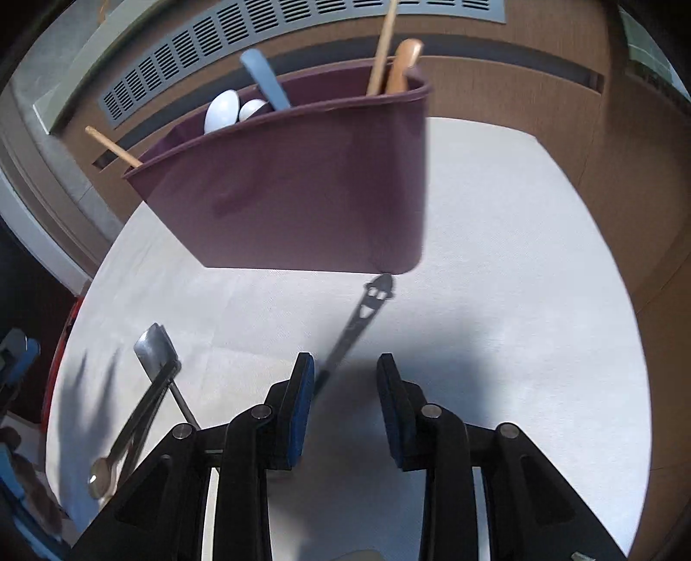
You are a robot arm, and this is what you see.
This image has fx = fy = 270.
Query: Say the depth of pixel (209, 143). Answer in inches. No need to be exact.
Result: I'd say 4 in.
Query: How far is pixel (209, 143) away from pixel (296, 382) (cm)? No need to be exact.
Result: approx 11 cm
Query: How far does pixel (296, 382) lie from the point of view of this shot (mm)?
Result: Depth: 96 mm.
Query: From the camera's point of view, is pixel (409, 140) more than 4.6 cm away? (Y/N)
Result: Y
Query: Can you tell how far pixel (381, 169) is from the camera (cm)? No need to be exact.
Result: 10 cm.
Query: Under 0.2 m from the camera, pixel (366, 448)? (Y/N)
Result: Y
